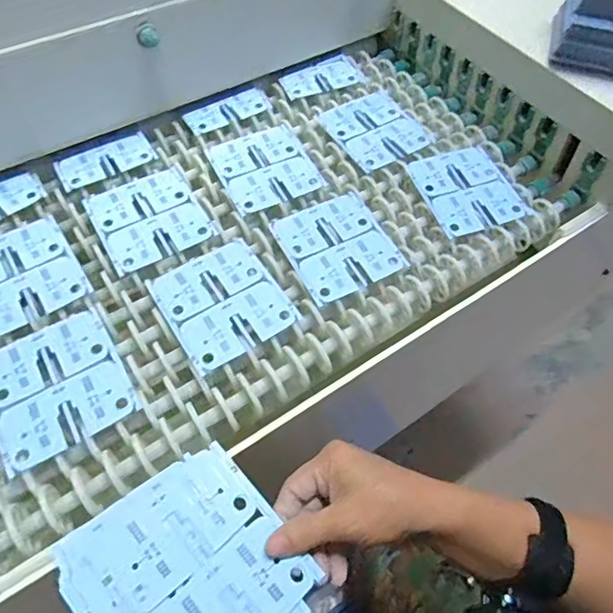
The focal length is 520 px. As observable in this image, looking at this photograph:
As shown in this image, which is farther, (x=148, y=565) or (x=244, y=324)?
(x=244, y=324)

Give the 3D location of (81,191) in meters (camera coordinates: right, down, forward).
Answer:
(-0.249, -0.129, 0.599)

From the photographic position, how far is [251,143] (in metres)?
0.627

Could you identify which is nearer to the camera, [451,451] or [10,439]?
[10,439]

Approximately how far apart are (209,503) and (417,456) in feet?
3.656

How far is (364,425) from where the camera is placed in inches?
53.59

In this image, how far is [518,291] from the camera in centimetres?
147.0

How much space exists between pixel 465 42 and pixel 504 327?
97.6 cm

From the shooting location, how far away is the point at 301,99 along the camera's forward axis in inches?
26.76

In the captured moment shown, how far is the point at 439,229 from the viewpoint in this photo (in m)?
0.551

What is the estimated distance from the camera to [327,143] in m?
0.634

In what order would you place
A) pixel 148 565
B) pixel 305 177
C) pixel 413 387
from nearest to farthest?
1. pixel 148 565
2. pixel 305 177
3. pixel 413 387

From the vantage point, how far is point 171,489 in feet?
1.234

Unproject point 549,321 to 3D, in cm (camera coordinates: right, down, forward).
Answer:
(73.1, 4.3, 149.3)

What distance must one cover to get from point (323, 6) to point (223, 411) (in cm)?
54.4

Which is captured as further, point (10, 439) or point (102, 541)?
point (10, 439)

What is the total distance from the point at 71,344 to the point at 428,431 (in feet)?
3.603

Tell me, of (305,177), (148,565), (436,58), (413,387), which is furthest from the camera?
(413,387)

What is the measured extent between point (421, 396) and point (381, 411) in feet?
0.393

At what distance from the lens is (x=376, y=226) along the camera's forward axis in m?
0.549

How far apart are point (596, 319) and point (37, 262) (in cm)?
152.6

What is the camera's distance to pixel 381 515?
1.121 feet

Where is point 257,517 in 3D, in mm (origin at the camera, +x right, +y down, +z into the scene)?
(-33, 146, 368)
